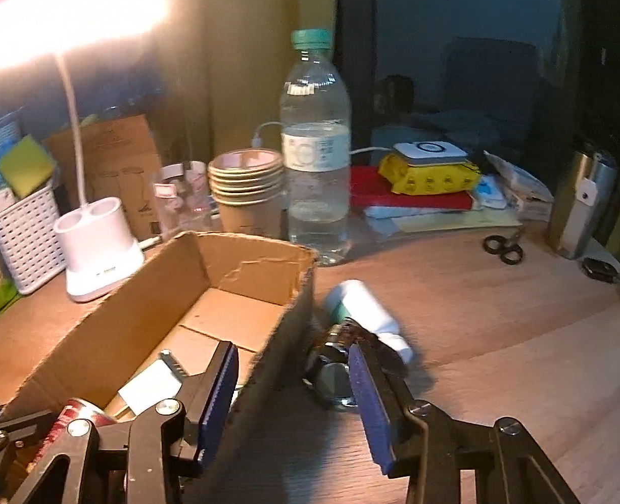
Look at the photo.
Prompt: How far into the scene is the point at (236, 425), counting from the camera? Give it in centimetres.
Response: About 15 cm.

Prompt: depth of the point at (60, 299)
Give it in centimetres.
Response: About 28 cm.

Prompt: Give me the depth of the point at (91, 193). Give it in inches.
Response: About 13 in.

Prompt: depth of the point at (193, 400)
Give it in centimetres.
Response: About 8 cm.

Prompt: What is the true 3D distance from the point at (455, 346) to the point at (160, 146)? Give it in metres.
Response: About 0.37 m.

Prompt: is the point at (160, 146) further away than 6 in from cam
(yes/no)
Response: Yes.

